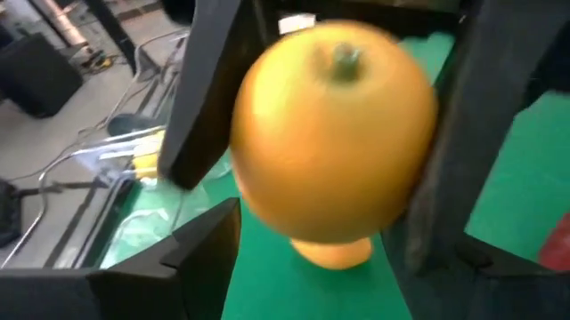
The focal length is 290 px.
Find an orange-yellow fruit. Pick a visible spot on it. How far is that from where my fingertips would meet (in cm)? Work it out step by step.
Where the fingertips would meet: pixel (313, 212), depth ≈ 11.0 cm
Orange-yellow fruit: pixel (331, 132), depth ≈ 5.7 cm
Forward = object depth - fingertip depth = 5.7 - 11.0 = -5.3 cm
Right of the fingertips ≈ -0.1 cm
Down from the fingertips ≈ -2.5 cm
Distance = sqrt(forward^2 + right^2 + down^2) = sqrt((-5.3)^2 + (-0.1)^2 + (-2.5)^2) = 5.9 cm
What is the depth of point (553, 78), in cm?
8.5
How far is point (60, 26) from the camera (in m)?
3.419
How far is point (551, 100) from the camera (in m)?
0.308
